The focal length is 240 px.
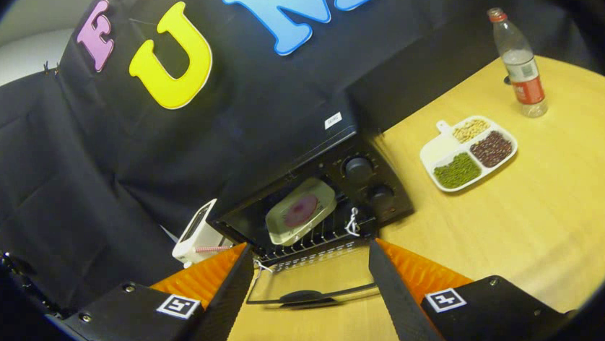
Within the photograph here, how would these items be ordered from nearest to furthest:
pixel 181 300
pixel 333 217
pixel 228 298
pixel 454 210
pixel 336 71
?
pixel 181 300 → pixel 228 298 → pixel 454 210 → pixel 333 217 → pixel 336 71

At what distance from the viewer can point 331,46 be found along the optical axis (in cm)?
43.5

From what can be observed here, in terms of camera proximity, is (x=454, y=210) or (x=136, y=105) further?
(x=136, y=105)

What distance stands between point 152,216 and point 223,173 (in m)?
0.45

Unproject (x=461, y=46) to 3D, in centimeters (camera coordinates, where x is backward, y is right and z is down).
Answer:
(-38.3, 38.9, -32.8)

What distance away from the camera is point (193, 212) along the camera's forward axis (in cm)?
80.6

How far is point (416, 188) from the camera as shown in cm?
36.2

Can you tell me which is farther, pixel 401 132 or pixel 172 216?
pixel 172 216

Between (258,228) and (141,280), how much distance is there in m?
0.97

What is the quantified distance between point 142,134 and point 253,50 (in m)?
0.52

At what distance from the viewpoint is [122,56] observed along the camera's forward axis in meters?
0.50

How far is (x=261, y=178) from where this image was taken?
353mm

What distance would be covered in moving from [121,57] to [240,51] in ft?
1.57

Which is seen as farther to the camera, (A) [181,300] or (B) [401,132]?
(B) [401,132]

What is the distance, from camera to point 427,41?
39.3 centimetres

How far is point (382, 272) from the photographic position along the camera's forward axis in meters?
0.12

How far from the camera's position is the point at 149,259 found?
888mm

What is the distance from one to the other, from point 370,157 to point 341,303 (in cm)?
24.1

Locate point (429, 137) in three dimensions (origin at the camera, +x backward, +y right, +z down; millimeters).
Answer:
(-423, 262, -72)

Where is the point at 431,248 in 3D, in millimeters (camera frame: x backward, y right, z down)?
(-259, 169, 123)

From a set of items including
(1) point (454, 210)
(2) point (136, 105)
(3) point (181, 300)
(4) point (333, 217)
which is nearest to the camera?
(3) point (181, 300)

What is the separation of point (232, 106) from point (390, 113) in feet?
1.32

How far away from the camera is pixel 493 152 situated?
0.26 metres
